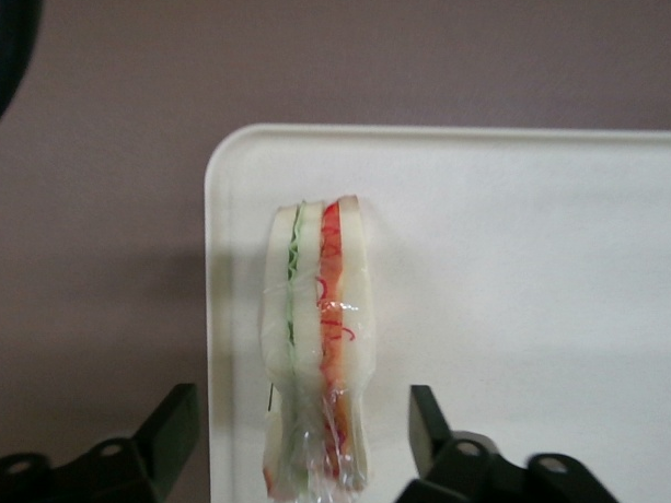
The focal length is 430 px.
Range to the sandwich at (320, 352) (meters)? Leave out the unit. 0.180
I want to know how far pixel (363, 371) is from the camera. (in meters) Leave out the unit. 0.187
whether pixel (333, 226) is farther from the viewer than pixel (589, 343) no
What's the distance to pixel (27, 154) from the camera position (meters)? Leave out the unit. 0.258
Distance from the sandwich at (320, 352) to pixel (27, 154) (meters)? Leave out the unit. 0.221
